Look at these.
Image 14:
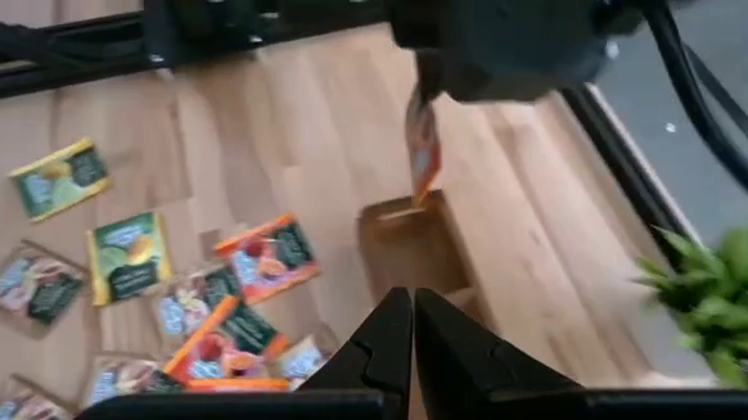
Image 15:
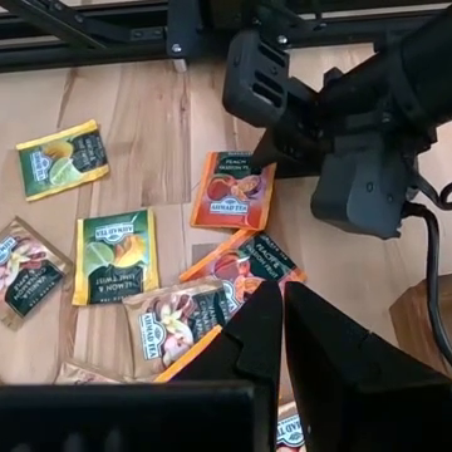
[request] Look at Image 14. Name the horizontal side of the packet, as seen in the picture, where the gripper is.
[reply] right
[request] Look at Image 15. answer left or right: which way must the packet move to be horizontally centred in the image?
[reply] right
